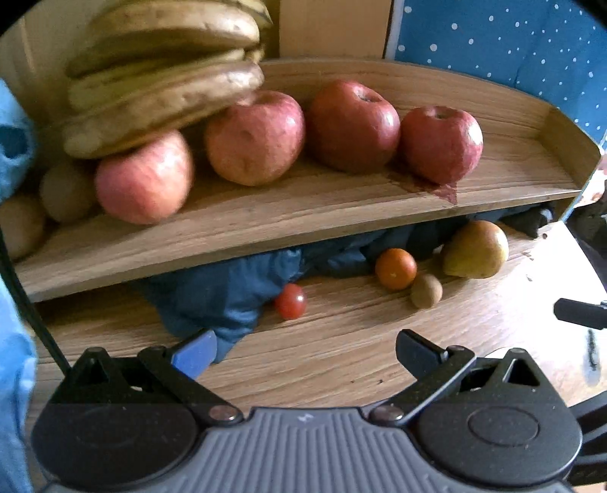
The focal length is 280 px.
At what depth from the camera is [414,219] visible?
0.620 ft

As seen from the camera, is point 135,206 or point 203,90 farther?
point 135,206

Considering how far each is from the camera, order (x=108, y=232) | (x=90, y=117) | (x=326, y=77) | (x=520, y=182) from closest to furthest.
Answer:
(x=90, y=117) < (x=108, y=232) < (x=326, y=77) < (x=520, y=182)

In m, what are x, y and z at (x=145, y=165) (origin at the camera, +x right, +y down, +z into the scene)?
(-0.087, -0.052, 0.127)

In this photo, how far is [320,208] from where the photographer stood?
179 mm

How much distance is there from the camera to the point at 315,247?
0.19m

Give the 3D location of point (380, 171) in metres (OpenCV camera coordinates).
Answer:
(0.057, -0.070, 0.203)

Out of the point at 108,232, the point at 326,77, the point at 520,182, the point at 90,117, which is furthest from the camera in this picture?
the point at 520,182

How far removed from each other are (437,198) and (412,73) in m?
0.12

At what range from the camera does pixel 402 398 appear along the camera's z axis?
0.203ft

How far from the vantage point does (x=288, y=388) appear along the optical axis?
179 millimetres

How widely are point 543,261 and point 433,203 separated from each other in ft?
0.67

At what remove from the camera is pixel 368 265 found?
0.736ft

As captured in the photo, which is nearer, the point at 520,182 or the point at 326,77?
the point at 326,77

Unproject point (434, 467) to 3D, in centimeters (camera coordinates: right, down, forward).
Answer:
(2.4, 3.8, 3.8)

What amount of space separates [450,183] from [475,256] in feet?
0.21

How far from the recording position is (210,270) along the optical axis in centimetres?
17.2

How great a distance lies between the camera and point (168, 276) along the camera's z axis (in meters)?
0.17

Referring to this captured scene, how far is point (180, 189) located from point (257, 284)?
79mm

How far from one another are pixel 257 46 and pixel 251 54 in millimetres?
13

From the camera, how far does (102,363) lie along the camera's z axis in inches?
2.70

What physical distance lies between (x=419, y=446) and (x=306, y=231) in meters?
0.14

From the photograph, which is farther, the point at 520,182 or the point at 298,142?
the point at 520,182
